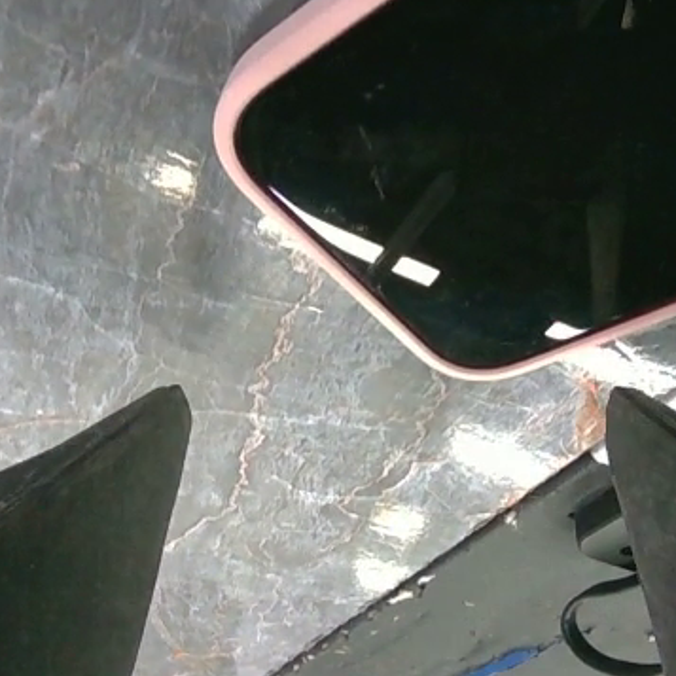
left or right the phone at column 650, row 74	Right
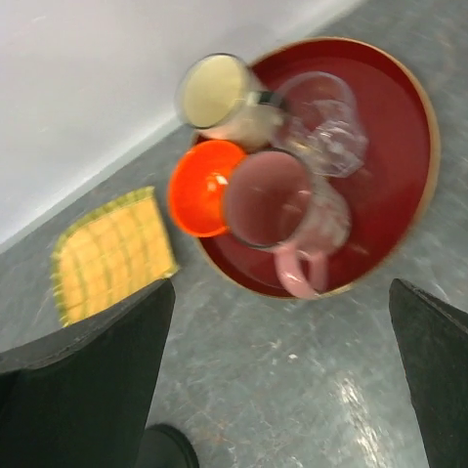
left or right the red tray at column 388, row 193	Right
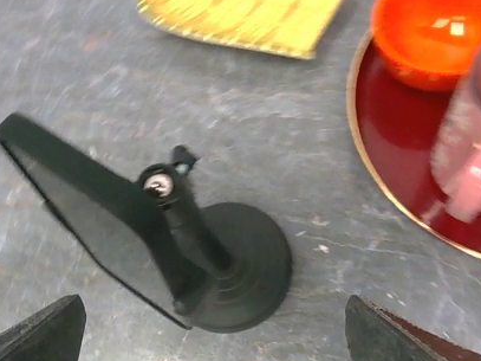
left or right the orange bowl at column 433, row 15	Right
